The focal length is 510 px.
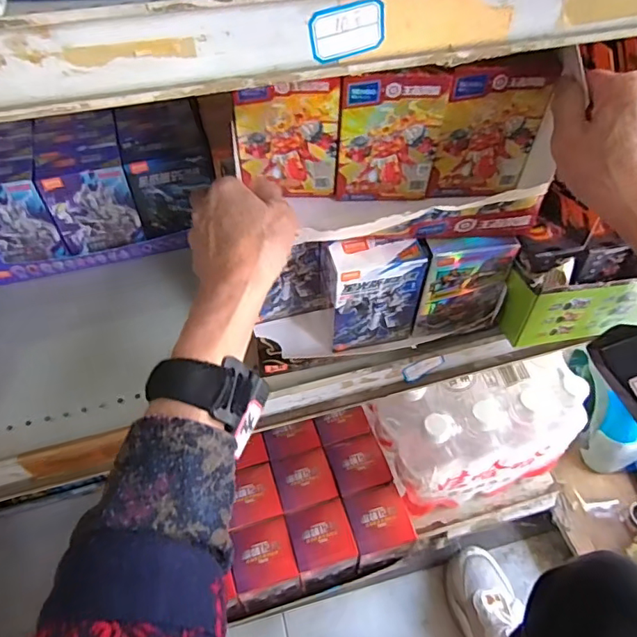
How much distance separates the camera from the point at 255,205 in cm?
32.2

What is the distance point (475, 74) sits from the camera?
0.346 m

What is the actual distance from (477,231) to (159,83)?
0.811 ft

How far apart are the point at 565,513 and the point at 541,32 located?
76.3 cm

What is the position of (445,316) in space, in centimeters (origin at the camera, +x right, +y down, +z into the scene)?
(11.1, -0.2, 45.1)

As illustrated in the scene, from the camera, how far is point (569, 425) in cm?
67.4

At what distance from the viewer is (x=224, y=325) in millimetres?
280

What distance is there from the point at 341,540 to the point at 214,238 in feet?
1.420

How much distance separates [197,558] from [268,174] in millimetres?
274

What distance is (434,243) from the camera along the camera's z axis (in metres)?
0.394

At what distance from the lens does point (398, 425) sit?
652mm

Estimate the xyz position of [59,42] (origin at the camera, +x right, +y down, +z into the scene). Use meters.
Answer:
(-0.117, -0.125, 0.232)

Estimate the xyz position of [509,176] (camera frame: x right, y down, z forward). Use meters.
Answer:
(0.153, -0.114, 0.413)

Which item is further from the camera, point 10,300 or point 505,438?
point 505,438

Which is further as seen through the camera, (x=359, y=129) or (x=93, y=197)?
(x=93, y=197)

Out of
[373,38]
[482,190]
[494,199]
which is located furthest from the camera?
[482,190]

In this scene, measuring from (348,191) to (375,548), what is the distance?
16.64 inches

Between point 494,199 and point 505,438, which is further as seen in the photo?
point 505,438

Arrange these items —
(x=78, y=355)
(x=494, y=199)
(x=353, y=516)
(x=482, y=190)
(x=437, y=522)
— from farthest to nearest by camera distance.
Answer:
(x=437, y=522)
(x=353, y=516)
(x=78, y=355)
(x=482, y=190)
(x=494, y=199)

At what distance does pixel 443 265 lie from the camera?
15.75 inches

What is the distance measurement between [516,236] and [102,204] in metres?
0.368

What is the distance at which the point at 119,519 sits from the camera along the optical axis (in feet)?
0.752

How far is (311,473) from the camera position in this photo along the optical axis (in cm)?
65.9
